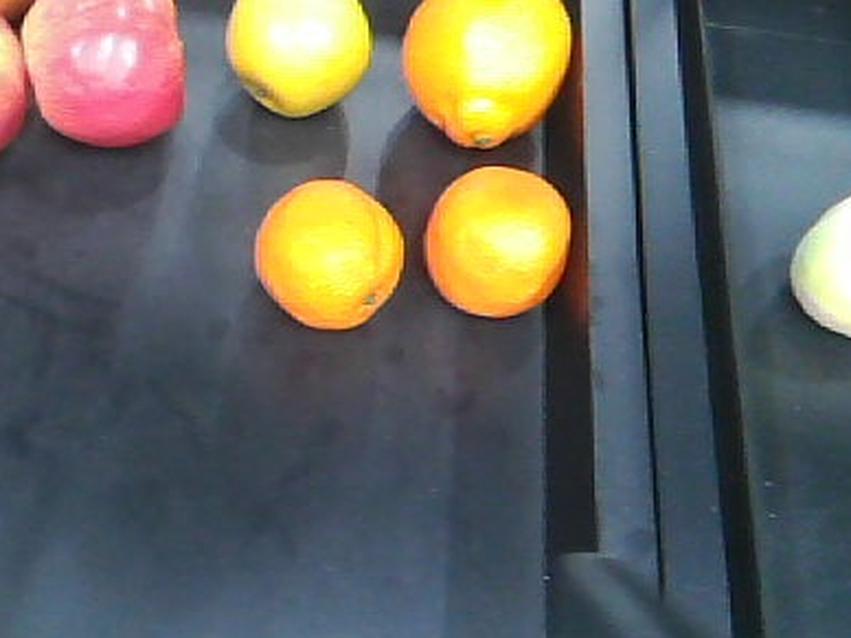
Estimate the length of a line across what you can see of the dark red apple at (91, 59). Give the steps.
Real span ~ 8.1 cm
Edge pixels: (29, 72), (180, 43)
Span in pixels = sqrt((180 - 29)**2 + (72 - 43)**2) = 154 px
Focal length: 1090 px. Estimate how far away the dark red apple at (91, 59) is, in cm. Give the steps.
Depth = focal length * real span / span in pixels = 1090 * 8.1 / 154 = 57.3 cm
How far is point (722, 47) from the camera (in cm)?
71.7
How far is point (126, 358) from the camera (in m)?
0.557
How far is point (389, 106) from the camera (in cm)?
66.7
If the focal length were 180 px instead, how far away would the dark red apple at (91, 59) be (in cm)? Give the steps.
Depth = focal length * real span / span in pixels = 180 * 8.1 / 154 = 9.5 cm
